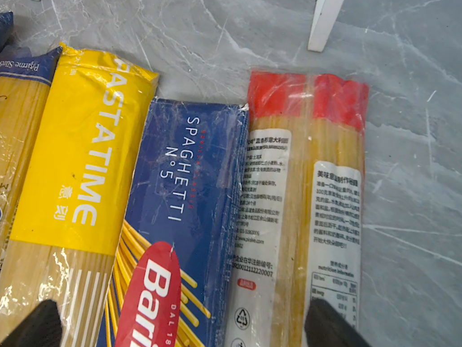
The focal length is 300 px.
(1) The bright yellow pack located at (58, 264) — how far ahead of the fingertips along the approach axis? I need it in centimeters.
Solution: 8.0 cm from the fingertips.
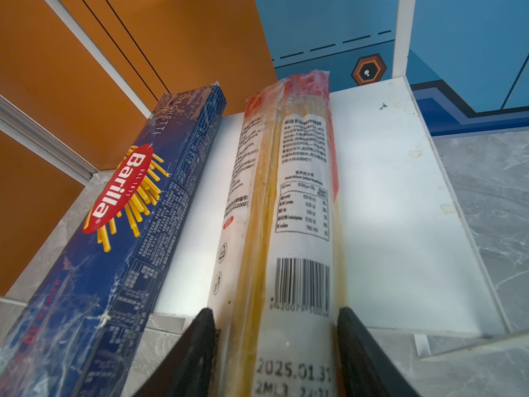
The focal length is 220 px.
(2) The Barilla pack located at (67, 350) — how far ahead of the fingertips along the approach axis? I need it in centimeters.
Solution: 0.5 cm from the fingertips.
